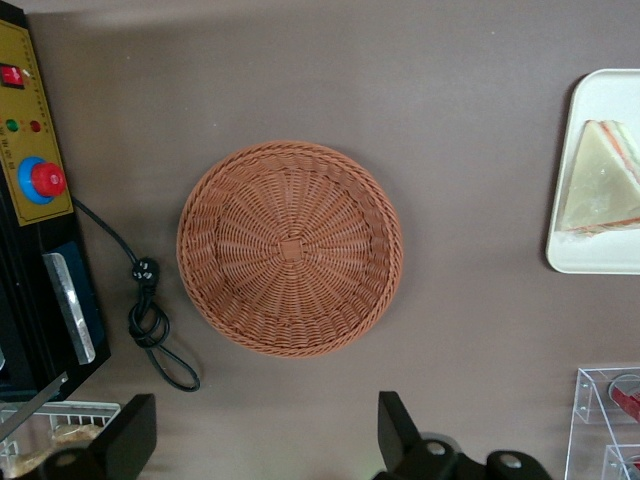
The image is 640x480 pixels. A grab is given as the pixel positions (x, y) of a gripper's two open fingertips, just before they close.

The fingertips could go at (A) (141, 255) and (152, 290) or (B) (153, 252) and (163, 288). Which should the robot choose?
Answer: A

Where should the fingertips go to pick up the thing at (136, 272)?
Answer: [[140, 254], [152, 291]]

